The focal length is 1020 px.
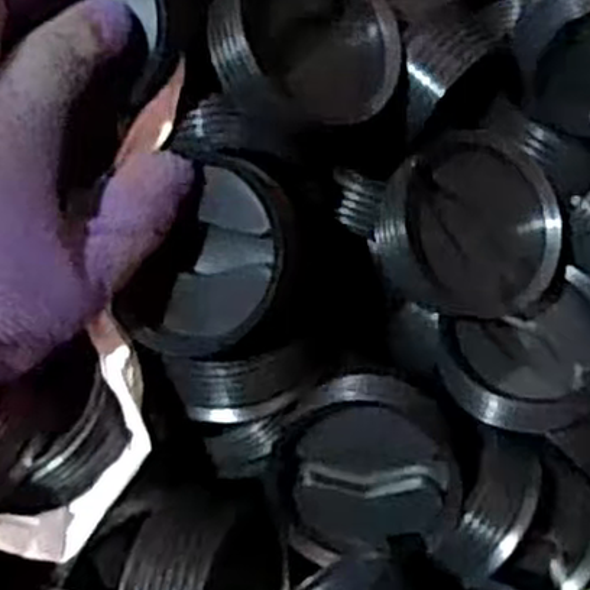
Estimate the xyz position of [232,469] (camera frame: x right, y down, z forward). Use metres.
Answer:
(-0.023, 0.066, 0.409)

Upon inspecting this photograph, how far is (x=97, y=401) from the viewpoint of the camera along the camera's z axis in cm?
36.1

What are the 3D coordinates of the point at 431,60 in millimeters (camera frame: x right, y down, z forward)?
(53, -92, 389)

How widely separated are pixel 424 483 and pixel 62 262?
161mm

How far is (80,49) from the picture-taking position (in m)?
0.31

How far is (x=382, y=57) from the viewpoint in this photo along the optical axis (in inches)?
14.70

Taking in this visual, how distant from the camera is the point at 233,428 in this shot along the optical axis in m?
0.40

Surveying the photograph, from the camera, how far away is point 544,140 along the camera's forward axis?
1.343 feet

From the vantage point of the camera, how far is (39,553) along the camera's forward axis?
34.8cm

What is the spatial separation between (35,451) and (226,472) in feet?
0.28

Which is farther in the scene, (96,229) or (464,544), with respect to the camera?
(464,544)

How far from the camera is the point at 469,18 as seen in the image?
407mm

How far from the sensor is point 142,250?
1.111 feet

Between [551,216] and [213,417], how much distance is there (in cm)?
15.1

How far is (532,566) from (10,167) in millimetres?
270

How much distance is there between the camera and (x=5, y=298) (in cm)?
31.3

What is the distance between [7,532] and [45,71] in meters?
0.14

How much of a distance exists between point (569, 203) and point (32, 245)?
0.22 meters

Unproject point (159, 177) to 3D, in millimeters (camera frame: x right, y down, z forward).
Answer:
(-44, -39, 339)
